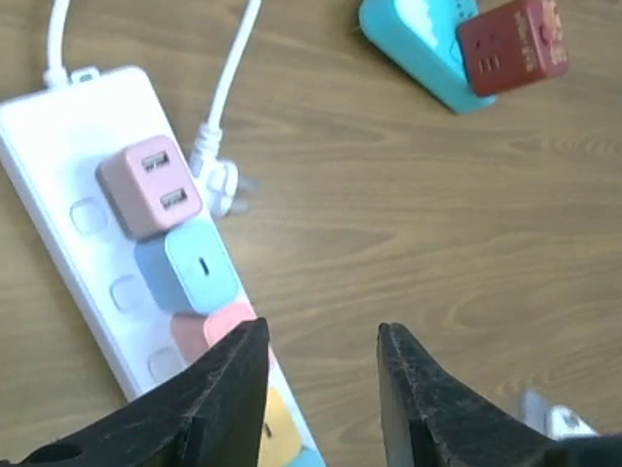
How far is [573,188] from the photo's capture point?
1.950ft

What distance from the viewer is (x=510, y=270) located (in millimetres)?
530

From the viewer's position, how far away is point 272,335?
1.281 feet

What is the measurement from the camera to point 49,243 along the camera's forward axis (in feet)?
1.01

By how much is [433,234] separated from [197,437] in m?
0.41

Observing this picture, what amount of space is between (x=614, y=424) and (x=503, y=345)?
0.654 feet

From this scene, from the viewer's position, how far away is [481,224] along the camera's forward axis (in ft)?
1.68

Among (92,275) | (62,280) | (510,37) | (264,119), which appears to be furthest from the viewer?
(510,37)

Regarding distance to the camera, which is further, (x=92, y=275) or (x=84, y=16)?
(x=84, y=16)

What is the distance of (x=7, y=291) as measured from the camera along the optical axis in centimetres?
30.9

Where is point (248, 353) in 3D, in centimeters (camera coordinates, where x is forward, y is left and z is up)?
(12.6, 1.3, -2.4)

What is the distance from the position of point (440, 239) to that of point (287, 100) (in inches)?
6.45

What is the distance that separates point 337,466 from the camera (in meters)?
0.41

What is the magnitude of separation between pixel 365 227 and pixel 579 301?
0.905 ft

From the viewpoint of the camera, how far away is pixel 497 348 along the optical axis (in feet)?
1.68

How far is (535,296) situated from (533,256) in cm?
3.6

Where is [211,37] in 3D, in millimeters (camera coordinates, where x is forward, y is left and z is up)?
(385, 59, 118)

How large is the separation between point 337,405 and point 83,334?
0.569 feet

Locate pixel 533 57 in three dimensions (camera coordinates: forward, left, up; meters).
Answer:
(0.420, -0.152, 0.119)

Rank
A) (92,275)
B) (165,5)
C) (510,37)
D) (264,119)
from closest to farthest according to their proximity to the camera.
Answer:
1. (92,275)
2. (165,5)
3. (264,119)
4. (510,37)

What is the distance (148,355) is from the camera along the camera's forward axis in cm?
31.5

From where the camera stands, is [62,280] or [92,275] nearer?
[92,275]
